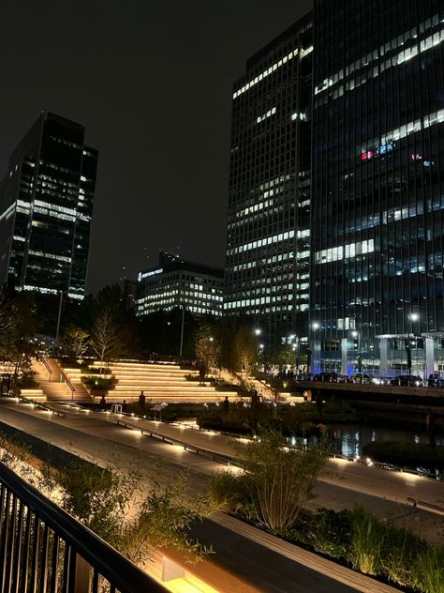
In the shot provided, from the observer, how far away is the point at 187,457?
15.0m

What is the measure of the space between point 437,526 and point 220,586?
527cm

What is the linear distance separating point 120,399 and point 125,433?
63.8 feet

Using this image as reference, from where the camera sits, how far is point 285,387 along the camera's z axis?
57719mm

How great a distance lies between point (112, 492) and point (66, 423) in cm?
1643

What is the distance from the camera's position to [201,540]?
7.25 metres

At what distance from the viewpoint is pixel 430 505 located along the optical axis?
10.4m

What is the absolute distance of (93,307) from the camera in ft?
232

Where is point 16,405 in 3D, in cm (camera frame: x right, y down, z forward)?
(-1185, 629, 2673)

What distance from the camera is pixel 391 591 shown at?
5859mm

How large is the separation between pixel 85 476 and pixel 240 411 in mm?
28940

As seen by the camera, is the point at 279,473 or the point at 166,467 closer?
the point at 279,473

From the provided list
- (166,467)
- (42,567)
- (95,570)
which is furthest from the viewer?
(166,467)

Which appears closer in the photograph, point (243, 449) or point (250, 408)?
point (243, 449)

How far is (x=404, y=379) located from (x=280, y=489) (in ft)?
187

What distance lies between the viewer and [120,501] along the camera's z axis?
18.9 feet

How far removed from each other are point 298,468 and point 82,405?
92.8ft

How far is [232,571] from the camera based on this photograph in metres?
6.16

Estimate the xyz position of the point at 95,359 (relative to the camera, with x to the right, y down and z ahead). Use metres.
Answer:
(-13.40, 6.68, 49.00)

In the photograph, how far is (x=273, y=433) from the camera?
9.35 m

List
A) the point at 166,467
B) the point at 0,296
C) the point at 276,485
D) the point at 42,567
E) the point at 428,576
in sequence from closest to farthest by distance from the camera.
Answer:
1. the point at 42,567
2. the point at 428,576
3. the point at 276,485
4. the point at 166,467
5. the point at 0,296

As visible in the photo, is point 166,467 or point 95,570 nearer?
point 95,570

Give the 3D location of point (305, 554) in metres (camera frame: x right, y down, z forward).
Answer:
(1.25, 3.85, 6.93)
